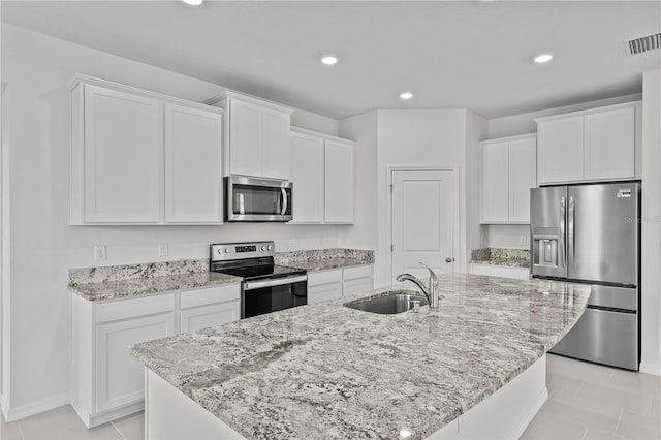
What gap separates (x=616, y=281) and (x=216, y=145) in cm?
382

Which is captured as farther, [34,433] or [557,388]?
[557,388]

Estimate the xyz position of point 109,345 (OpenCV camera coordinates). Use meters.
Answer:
(-1.46, 0.83, 2.57)

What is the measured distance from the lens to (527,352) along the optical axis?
1.39 meters

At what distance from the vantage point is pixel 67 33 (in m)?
2.76

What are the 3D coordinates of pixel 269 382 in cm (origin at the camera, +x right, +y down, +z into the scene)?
(-18, 47, 113)

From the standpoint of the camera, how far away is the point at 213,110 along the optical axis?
336 centimetres

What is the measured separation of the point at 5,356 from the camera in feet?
9.04

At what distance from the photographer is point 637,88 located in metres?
3.80

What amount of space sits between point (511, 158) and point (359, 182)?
1.82 m

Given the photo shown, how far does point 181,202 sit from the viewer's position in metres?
3.18

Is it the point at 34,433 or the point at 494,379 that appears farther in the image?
the point at 34,433

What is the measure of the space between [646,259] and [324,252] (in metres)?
3.20

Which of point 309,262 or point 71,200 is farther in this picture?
point 309,262

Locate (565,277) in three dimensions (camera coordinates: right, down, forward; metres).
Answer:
(2.31, 0.56, 3.81)

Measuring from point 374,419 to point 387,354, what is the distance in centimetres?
45

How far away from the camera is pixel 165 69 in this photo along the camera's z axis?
338 centimetres

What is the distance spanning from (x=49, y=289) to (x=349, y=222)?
10.1 feet

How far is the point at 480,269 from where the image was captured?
15.0 feet

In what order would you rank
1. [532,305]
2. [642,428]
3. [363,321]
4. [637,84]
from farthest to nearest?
[637,84] → [642,428] → [532,305] → [363,321]

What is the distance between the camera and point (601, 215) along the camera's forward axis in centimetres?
360

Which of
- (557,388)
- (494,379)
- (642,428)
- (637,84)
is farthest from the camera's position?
(637,84)

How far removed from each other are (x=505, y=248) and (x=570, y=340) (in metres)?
1.40
